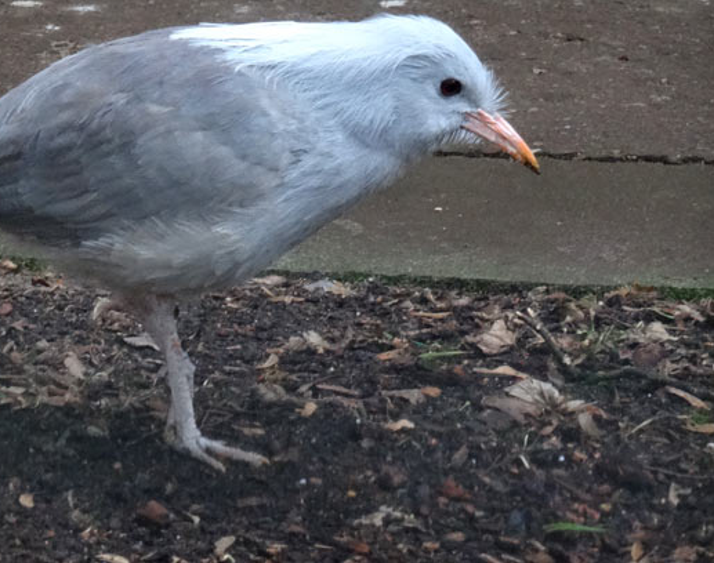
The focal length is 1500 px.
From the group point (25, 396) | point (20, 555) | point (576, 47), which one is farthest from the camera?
point (576, 47)

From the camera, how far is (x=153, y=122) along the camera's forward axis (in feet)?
10.5

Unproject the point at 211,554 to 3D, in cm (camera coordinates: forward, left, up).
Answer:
(310, 30, -56)

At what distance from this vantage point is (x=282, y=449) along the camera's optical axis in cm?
351

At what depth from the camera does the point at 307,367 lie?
12.6 ft

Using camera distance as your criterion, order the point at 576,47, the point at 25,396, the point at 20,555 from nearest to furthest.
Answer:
1. the point at 20,555
2. the point at 25,396
3. the point at 576,47

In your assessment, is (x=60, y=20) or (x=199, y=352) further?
(x=60, y=20)

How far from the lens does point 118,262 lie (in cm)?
329

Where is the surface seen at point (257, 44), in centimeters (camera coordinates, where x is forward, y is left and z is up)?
(329, 22, 52)

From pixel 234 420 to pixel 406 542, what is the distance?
2.38 feet

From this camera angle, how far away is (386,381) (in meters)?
3.78

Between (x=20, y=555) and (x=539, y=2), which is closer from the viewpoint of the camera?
(x=20, y=555)

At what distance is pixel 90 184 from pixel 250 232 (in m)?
0.37

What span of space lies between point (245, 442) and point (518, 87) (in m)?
2.30

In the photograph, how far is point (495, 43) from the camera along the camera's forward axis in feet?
18.9

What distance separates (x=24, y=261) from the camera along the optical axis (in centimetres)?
432

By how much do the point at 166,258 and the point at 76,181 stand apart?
0.85ft

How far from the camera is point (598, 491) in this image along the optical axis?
10.8ft

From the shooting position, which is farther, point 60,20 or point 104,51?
point 60,20

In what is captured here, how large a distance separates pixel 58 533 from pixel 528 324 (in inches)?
58.4

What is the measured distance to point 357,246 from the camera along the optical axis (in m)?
4.44

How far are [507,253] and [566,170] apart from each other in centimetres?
60

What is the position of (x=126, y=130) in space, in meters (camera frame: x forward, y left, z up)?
(3.20, 0.50, 0.33)
